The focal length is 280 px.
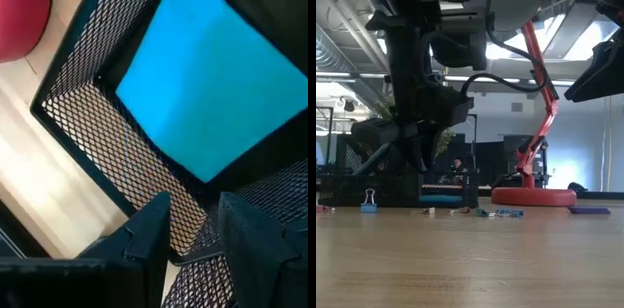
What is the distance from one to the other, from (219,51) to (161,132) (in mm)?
52

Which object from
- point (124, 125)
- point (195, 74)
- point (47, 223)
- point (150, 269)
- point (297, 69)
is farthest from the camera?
point (47, 223)

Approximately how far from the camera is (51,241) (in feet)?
1.017

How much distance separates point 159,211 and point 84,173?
0.471 feet

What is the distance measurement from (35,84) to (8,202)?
0.176 m

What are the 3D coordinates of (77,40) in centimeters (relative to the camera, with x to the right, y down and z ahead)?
(-2.7, -4.1, 10.1)

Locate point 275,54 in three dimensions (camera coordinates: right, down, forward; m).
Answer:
(0.047, -0.039, 0.104)

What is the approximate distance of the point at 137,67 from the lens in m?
0.140

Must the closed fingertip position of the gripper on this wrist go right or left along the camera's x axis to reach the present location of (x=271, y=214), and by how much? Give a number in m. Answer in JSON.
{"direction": "right", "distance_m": 0.031}

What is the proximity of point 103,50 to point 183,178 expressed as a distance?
3.14 inches

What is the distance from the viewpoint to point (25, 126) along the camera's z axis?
0.737 feet

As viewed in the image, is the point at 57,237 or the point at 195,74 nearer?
the point at 195,74

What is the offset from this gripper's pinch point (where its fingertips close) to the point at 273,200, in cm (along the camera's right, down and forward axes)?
(3.5, 0.0, 0.7)

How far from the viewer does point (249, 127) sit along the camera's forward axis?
4.85 inches

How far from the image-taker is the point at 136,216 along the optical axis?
0.081 meters

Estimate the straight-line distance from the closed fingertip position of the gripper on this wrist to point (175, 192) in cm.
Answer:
4.6

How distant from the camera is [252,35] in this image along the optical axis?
105 mm

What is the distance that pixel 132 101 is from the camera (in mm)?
151

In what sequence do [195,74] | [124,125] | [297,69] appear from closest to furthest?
[297,69], [195,74], [124,125]

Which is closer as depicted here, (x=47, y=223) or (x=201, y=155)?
(x=201, y=155)

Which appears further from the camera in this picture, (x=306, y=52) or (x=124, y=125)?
(x=124, y=125)

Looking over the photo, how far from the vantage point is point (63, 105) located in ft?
0.438

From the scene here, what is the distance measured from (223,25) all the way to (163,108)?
0.049 metres

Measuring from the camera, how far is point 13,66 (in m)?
0.197

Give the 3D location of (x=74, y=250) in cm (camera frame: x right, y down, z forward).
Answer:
(-8.3, 10.1, 29.3)

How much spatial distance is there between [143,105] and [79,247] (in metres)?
0.193

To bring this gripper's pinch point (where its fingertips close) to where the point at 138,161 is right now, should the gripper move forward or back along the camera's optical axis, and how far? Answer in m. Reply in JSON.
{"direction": "forward", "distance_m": 0.041}
